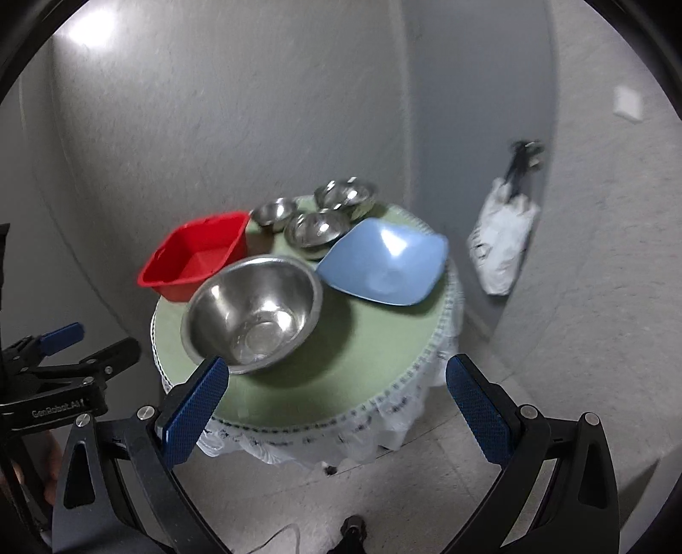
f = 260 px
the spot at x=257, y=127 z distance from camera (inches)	42
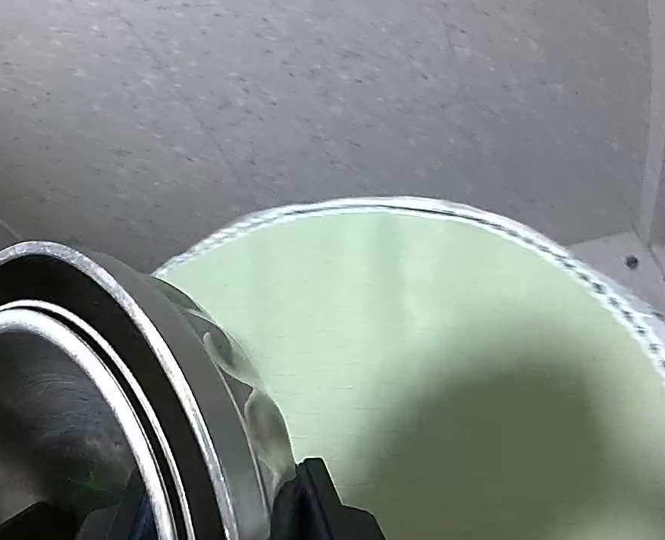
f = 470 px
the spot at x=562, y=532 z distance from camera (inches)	8
